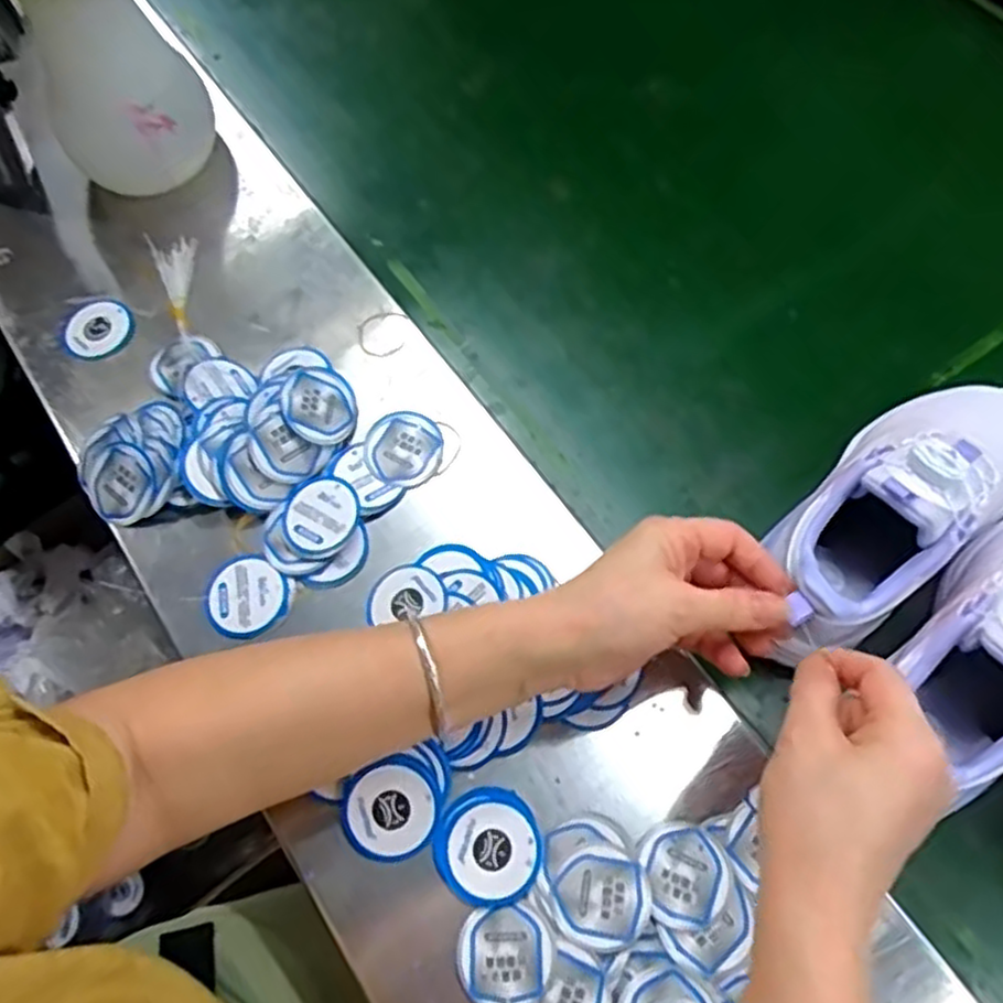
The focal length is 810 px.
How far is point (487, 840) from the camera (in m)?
0.412
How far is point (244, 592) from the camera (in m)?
0.477
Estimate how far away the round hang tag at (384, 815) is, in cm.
42.3
